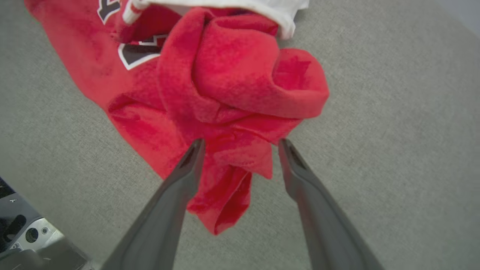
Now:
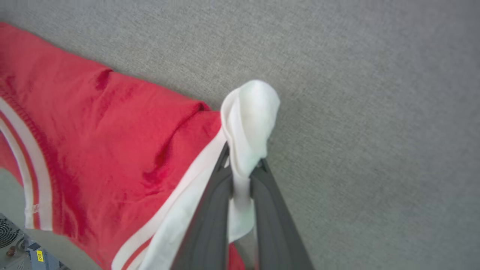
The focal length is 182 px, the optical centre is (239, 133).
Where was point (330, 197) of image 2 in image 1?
[365, 114]
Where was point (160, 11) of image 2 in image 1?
out of view
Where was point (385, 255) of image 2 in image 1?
[409, 173]
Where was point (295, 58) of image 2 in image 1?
[336, 9]
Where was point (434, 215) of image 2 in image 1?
[437, 142]
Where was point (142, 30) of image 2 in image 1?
out of view
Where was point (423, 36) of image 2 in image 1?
[411, 20]
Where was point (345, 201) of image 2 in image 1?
[376, 119]
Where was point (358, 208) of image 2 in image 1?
[386, 127]
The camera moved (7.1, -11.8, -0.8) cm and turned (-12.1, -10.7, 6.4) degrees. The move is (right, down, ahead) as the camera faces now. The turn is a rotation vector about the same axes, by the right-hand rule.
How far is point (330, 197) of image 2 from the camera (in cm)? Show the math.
Same point in image 1: (365, 114)
Lens distortion: small
Without the rotation = (365, 114) rotated by (12.1, 10.7, -6.4) degrees = (428, 47)
Disparity in y = 47 − 197 = -150 px
Pixels from centre = 47 − 133 = -86 px
Depth = (focal length × move down − pixels from centre × move ahead) ÷ disparity = (182 × (-11.8) − (-86) × (-0.8)) ÷ (-150) = (-2147.6 − 68.8) ÷ (-150) = -2216.4 ÷ (-150) = 14.8 cm
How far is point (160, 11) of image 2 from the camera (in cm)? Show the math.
Same point in image 1: out of view, so can't triangulate
Depth ≈ 14.5 cm
